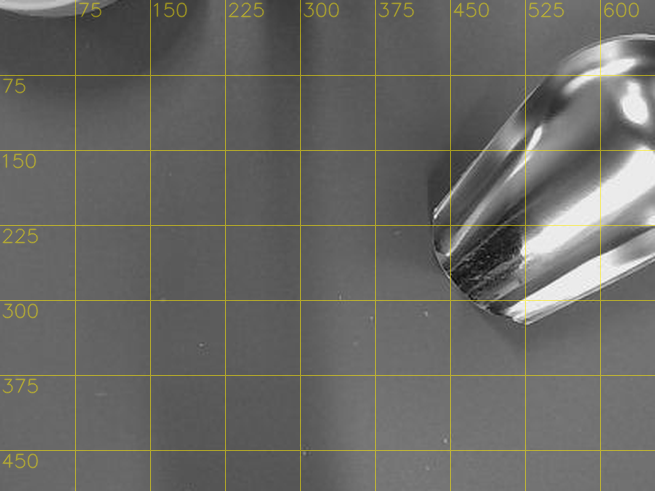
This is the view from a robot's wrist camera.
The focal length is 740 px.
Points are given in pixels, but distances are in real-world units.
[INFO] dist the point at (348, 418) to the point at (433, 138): 148 millimeters.
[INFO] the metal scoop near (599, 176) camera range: 345 millimeters.
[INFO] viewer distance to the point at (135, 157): 385 millimeters.
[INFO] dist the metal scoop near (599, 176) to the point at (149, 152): 224 millimeters.
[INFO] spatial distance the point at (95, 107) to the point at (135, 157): 34 millimeters.
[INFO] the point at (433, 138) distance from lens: 375 millimeters.
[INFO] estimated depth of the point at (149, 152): 385 millimeters.
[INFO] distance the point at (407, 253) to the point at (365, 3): 131 millimeters.
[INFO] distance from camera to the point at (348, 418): 372 millimeters.
